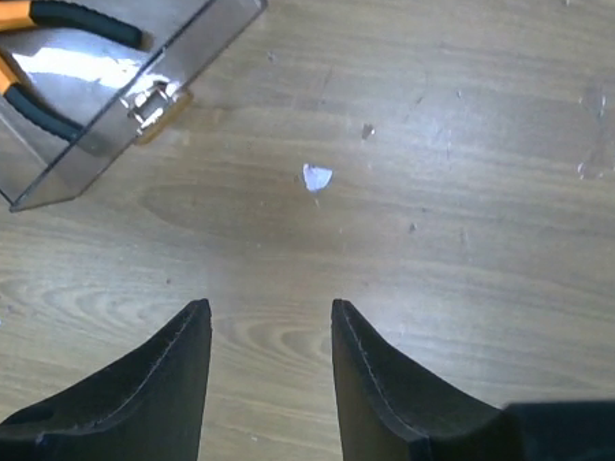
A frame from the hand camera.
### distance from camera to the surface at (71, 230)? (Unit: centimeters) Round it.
32 centimetres

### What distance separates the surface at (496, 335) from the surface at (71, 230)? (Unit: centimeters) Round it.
26 centimetres

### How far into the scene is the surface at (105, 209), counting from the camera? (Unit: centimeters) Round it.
32 centimetres

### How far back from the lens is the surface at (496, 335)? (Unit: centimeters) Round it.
31 centimetres

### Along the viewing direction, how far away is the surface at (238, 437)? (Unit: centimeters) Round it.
33 centimetres

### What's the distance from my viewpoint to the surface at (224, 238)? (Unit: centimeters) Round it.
31 centimetres

